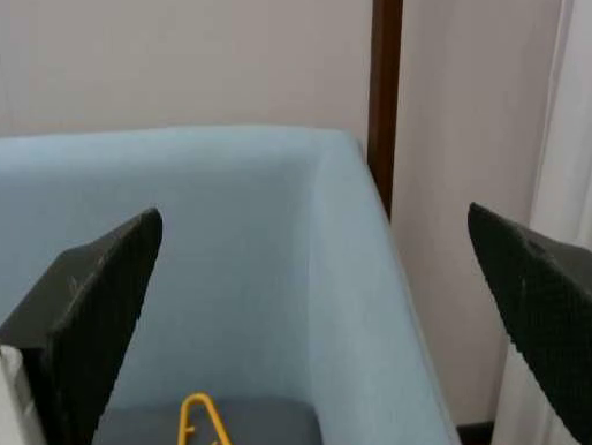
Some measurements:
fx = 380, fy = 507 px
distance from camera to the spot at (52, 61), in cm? 35.4 centimetres.
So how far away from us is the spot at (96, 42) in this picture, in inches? Roughly 14.1 inches from the viewpoint.
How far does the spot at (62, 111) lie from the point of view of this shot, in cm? I'd say 36.3 centimetres.
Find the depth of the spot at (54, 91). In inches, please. 14.1 inches.
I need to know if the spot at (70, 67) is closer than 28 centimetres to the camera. no
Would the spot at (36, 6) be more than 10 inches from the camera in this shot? yes
